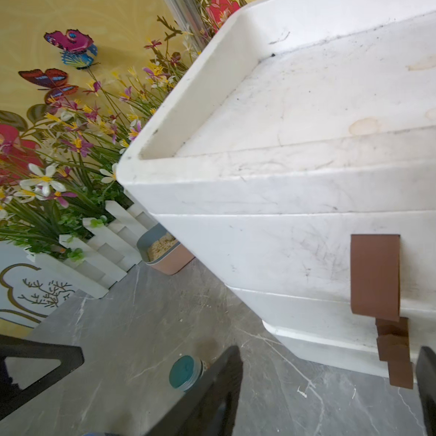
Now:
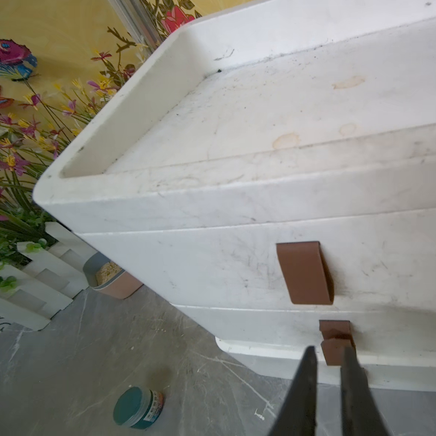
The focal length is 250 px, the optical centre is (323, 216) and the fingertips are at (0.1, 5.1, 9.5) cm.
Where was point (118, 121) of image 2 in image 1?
[185, 104]
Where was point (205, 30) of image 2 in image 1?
[263, 13]
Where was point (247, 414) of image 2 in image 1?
[289, 390]
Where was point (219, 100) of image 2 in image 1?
[279, 84]
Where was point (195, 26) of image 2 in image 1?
[253, 8]
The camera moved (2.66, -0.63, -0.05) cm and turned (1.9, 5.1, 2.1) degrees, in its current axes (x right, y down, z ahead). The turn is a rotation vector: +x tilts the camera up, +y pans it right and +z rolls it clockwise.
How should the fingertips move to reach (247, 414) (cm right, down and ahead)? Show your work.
In image 1: (289, 390)
Lens distortion: small
Corrected for the turn = (289, 390) rotated by (-1.9, -5.1, -2.1) degrees = (272, 407)
Disparity in x = 272 - 247 = 25 px
Pixels from centre = 272 - 323 = -51 px
Depth = (focal length * move right - pixels from centre * move ahead) / disparity = (250 * 2.66 - (-51) * (-0.05)) / 25 = (665 - 2.55) / 25 = 662.45 / 25 = 26.5 cm
Right of the camera ≈ -8.2 cm
Down from the camera ≈ 19.6 cm
Offset = (right, down, depth) - fingertips = (-8.2, 19.6, 26.5) - (0.1, 5.1, 9.5) = (-8.3, 14.5, 17.0) cm
Between the fingers? no
